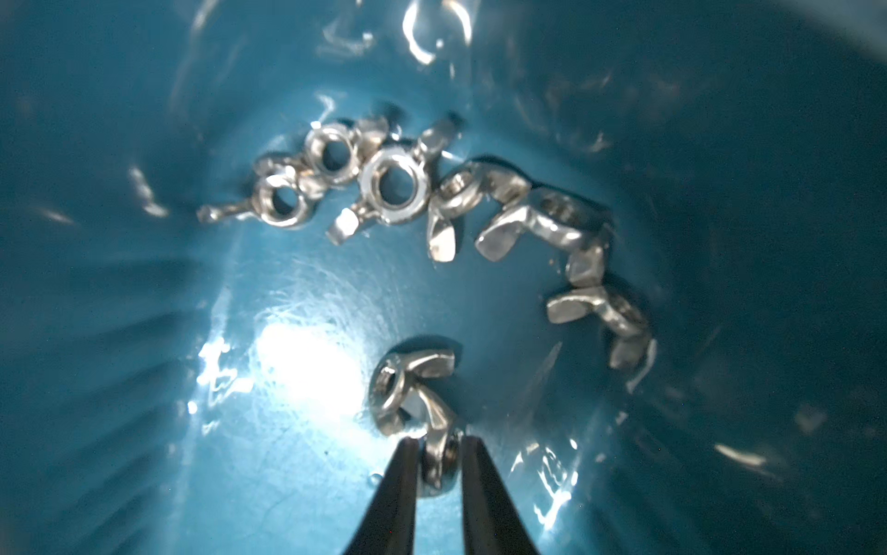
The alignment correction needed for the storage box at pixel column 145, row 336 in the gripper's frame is 9 centimetres left and 3 centimetres up.
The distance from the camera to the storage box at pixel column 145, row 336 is 9 centimetres.
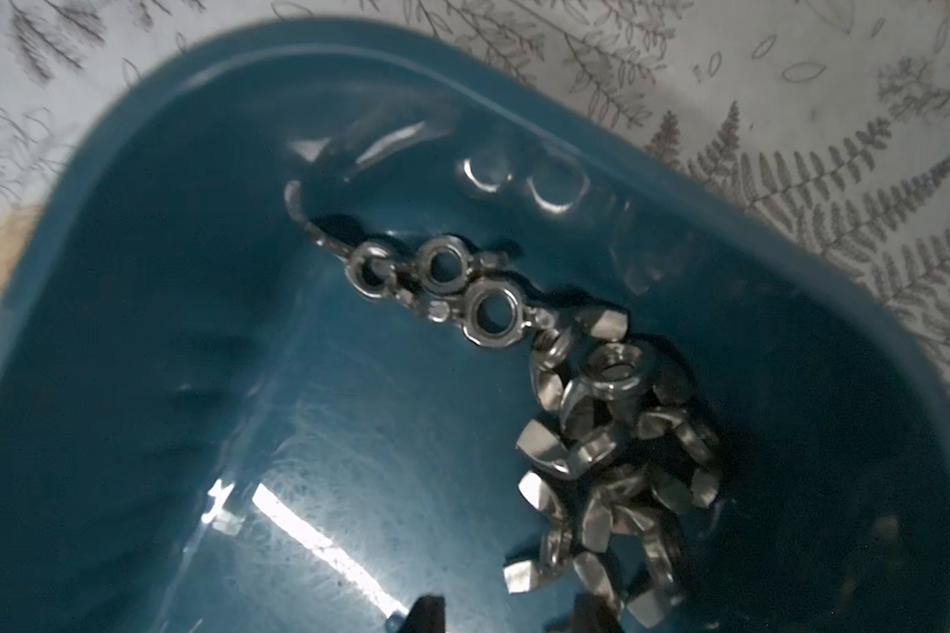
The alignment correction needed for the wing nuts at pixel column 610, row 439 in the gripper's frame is 3 centimetres right and 2 centimetres up.
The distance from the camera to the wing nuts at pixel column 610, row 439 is 12 centimetres.
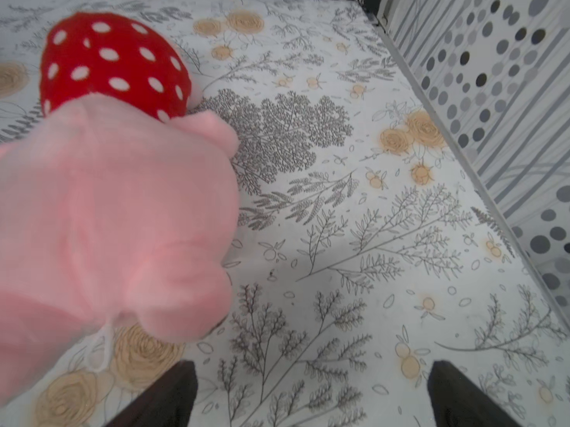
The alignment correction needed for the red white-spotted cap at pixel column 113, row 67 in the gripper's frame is 11 centimetres left and 10 centimetres up.
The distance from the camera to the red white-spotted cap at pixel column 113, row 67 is 14 centimetres.
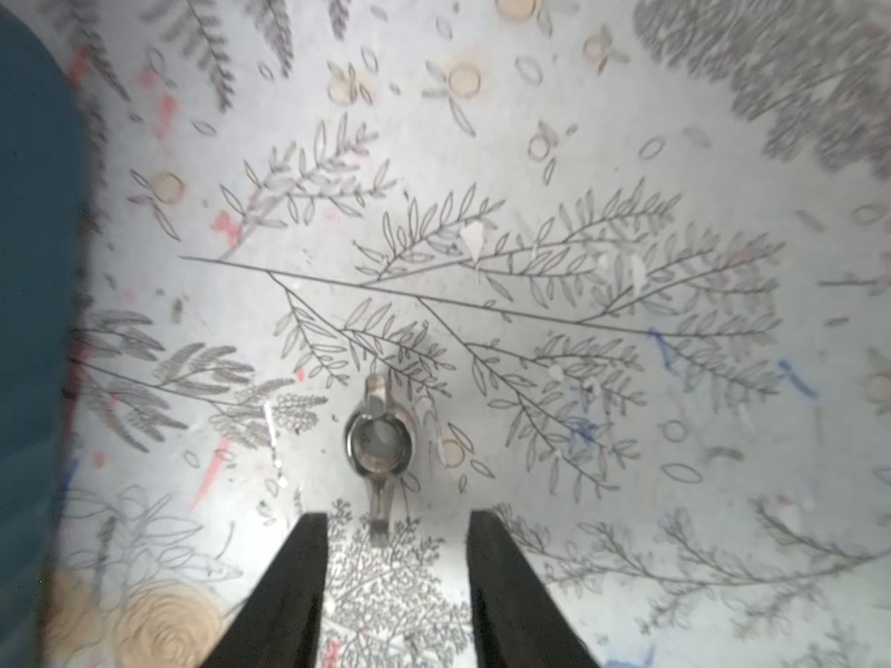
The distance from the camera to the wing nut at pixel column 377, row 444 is 11 centimetres.
